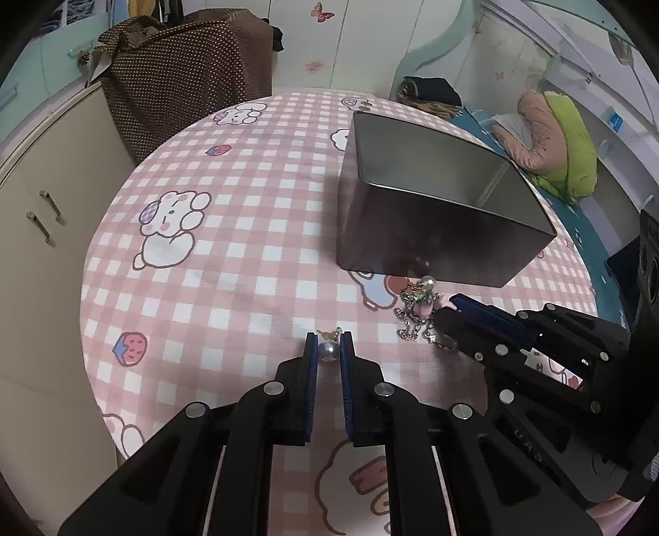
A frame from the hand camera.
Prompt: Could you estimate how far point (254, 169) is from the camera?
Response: approx. 20.9 centimeters

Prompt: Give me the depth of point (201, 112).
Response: approx. 58.3 centimeters

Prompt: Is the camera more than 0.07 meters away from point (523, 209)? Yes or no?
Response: yes

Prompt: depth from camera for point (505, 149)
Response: approx. 109.7 centimeters

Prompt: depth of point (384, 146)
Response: approx. 18.0 centimeters

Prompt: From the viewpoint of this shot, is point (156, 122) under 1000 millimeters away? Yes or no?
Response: yes

